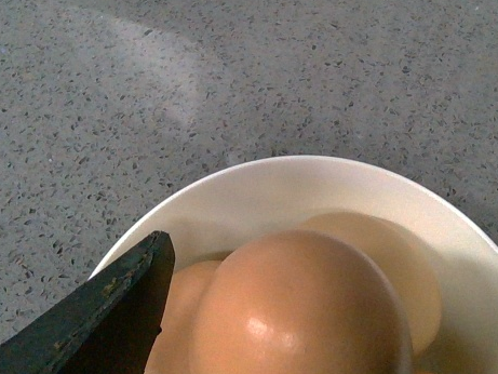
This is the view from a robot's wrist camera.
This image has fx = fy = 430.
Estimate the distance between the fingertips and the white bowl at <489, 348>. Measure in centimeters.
5 centimeters.
